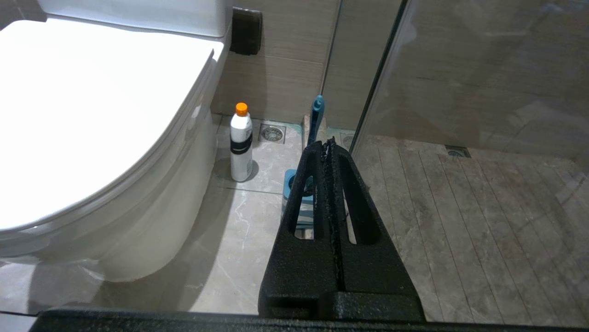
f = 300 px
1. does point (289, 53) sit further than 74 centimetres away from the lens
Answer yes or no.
yes
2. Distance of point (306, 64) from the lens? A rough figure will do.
The distance between the lens and point (306, 64) is 96 centimetres.
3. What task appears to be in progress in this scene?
The gripper appears to be positioned for a task in the bathroom, possibly cleaning, although the exact task is not clear.
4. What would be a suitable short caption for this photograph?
Gripper above a bathroom floor
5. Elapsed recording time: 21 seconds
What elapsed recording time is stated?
The stated elapsed recording time is 21 seconds.
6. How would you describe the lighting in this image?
Bright overhead glare on the left, dimmer elsewhere
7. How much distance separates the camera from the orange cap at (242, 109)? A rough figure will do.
The distance between the lens and the orange cap at (242, 109) is 74 centimetres.
